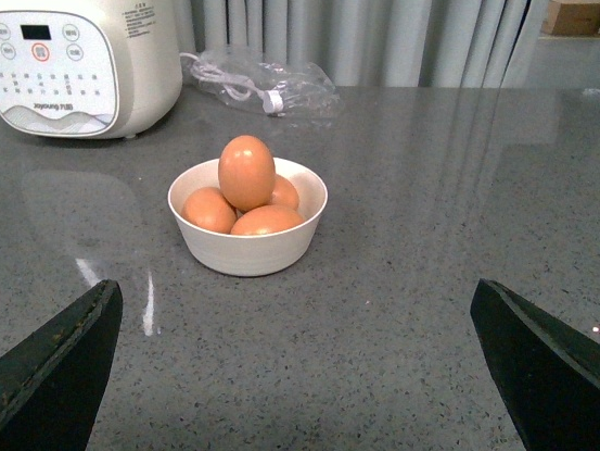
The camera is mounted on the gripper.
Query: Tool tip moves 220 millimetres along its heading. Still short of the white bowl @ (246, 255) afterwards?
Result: No.
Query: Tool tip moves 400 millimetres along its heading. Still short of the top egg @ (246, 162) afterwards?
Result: No.
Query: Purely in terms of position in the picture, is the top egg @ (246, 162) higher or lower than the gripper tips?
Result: Higher.
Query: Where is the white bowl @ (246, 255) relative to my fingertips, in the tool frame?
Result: Left 14 millimetres, then down 110 millimetres, then forward 154 millimetres.
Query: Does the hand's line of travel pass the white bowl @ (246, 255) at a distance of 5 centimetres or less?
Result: No.
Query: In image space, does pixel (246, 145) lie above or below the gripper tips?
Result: Above.
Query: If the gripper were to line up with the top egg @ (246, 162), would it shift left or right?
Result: left
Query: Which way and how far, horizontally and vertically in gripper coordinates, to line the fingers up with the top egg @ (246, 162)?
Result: Left 14 millimetres, then down 61 millimetres.
